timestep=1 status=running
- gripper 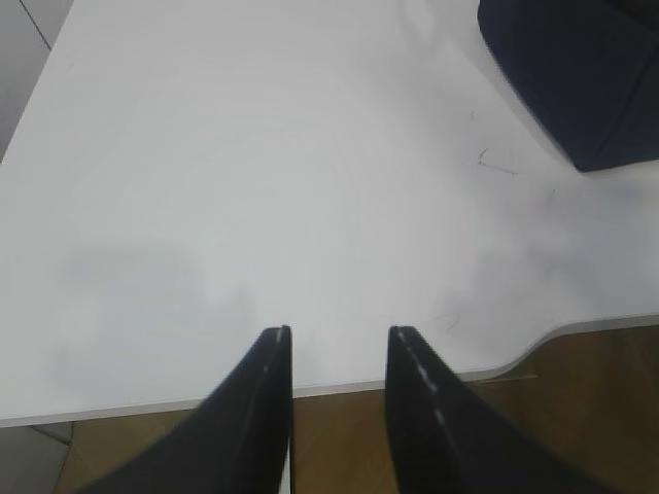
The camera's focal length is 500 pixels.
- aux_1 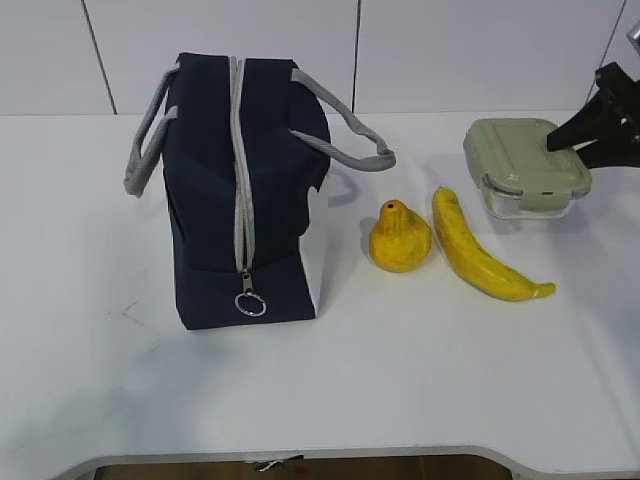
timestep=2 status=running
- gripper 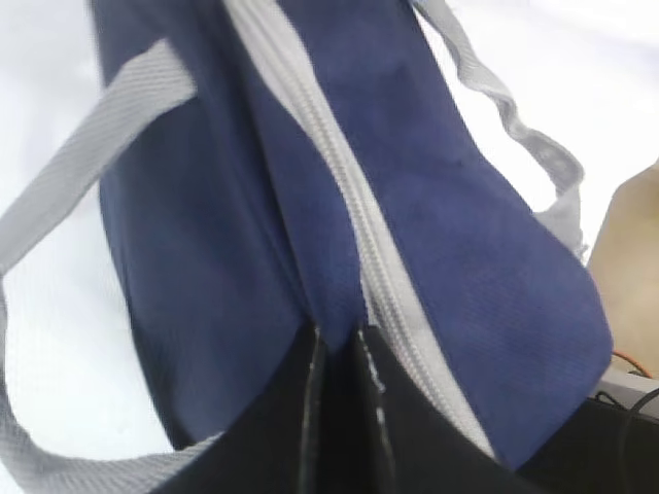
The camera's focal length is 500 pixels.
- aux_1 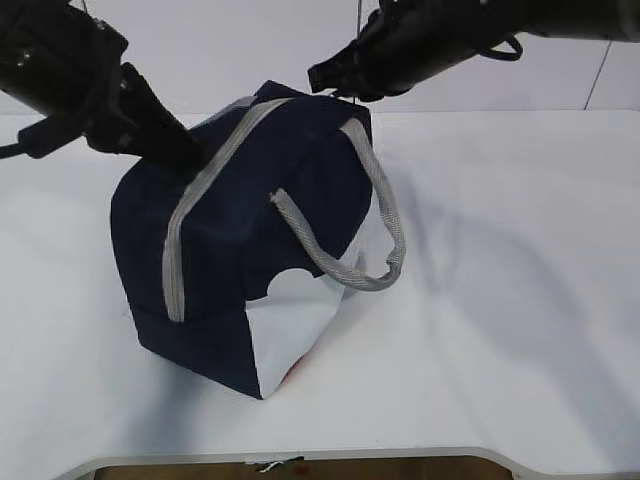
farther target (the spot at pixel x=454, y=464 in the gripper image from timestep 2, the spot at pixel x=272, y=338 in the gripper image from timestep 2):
The spot at pixel x=272, y=338 in the gripper image from timestep 2
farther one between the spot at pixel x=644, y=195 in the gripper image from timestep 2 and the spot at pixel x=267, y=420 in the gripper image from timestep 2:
The spot at pixel x=644, y=195 in the gripper image from timestep 2
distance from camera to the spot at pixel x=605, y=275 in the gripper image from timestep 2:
126.4 cm
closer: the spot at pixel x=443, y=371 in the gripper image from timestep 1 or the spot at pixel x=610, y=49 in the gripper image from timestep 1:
The spot at pixel x=443, y=371 in the gripper image from timestep 1
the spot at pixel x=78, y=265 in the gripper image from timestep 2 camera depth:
33.0 cm
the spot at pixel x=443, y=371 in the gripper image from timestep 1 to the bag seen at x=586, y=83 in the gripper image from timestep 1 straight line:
29.1 cm
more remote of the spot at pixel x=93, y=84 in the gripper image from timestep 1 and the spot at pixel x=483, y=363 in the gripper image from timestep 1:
The spot at pixel x=93, y=84 in the gripper image from timestep 1
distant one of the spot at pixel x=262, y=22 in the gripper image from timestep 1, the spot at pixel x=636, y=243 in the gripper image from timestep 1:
The spot at pixel x=262, y=22 in the gripper image from timestep 1
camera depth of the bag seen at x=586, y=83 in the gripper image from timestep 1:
32.0 cm
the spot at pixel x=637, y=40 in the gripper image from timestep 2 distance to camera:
44.6 cm
